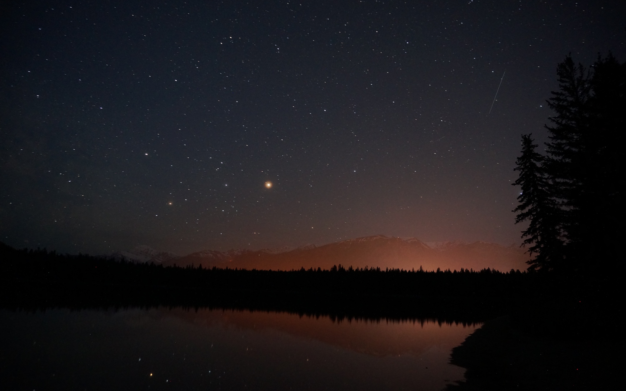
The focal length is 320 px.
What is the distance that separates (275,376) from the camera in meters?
13.7

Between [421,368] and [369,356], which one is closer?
[421,368]

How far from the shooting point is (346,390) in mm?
12227

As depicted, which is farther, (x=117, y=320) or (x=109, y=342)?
(x=117, y=320)

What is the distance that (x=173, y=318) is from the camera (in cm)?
3253

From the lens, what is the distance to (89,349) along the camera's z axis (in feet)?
57.4

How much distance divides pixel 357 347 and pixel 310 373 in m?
7.03

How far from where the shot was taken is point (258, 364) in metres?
15.7

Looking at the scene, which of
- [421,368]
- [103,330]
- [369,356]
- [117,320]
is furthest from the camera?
[117,320]

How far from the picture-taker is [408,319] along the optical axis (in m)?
41.0

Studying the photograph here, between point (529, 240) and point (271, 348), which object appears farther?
point (529, 240)

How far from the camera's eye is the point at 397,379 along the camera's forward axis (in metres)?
13.6

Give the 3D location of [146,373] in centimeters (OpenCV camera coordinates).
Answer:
(-701, 752, 1356)

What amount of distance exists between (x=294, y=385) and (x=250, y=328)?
16244mm

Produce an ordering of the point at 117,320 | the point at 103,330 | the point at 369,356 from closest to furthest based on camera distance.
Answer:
1. the point at 369,356
2. the point at 103,330
3. the point at 117,320

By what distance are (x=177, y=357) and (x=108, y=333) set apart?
29.8 ft

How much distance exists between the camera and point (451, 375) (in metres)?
14.1

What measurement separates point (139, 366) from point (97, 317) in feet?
68.9

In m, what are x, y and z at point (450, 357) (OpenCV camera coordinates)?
(7.76, 9.12, 18.09)

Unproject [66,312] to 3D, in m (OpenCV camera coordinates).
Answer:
(-24.90, 11.88, 32.53)

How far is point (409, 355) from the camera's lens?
18.8 metres

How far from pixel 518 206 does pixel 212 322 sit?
33.7 m

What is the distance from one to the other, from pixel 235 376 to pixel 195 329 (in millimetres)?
14211
